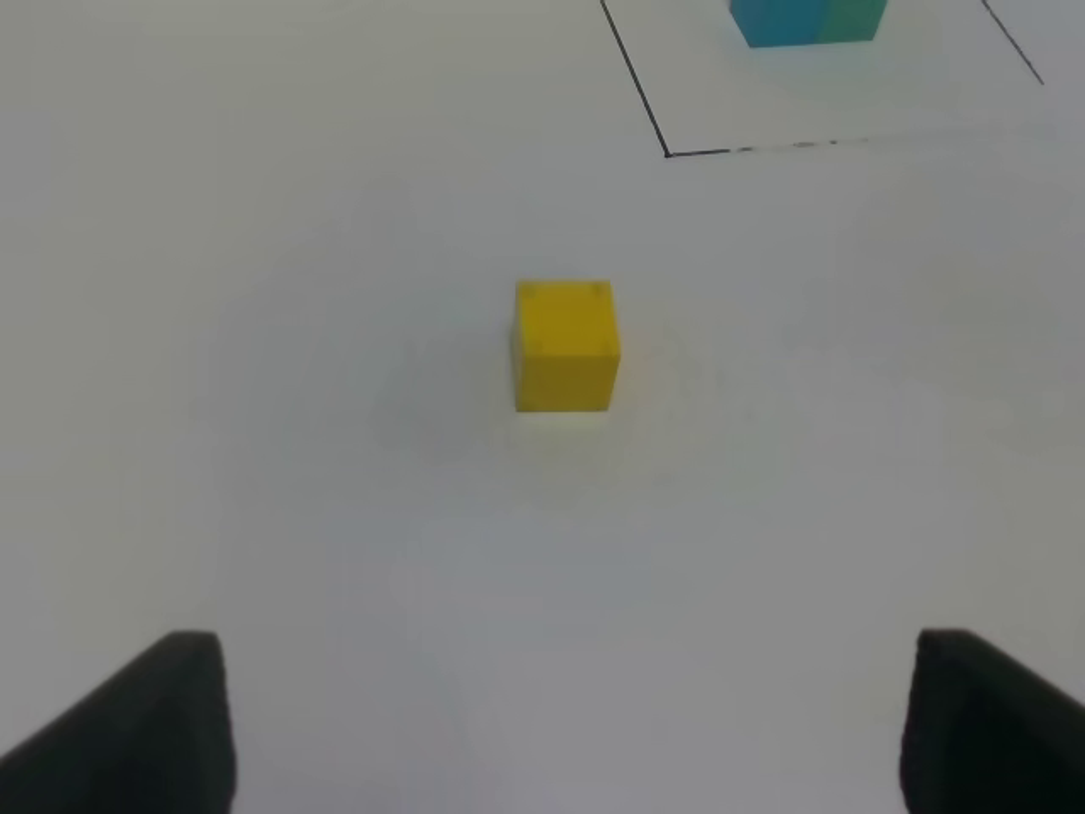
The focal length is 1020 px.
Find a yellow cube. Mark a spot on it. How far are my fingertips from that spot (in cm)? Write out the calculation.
Where the fingertips would meet: pixel (579, 664), depth ≈ 12.4 cm
Yellow cube: pixel (563, 346), depth ≈ 41.2 cm
Forward = object depth - fingertip depth = 41.2 - 12.4 = 28.8 cm
Right of the fingertips ≈ 0.1 cm
Down from the fingertips ≈ -5.7 cm
Total distance = √(forward² + right² + down²) = √(28.8² + 0.1² + (-5.7)²) = 29.4 cm
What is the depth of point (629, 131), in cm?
55.9
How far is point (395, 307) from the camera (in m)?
0.472
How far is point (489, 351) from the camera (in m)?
0.460
